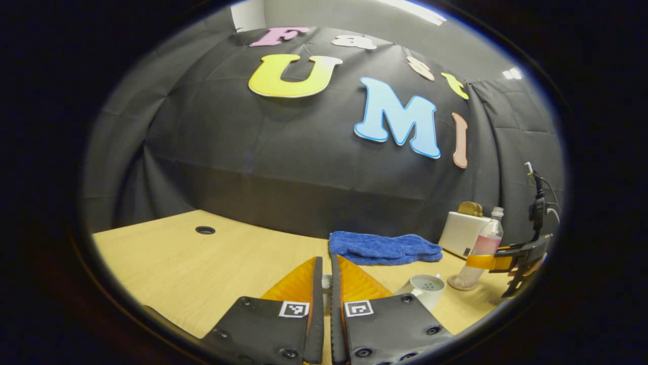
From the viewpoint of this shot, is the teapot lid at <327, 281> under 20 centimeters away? Yes.
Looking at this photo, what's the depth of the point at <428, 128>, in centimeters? 52.5 centimeters.
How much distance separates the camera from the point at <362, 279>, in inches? 3.6 inches.
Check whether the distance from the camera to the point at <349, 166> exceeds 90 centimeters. No.
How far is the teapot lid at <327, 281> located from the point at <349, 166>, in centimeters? 44.7 centimeters.
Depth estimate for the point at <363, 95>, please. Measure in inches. 20.0 inches.
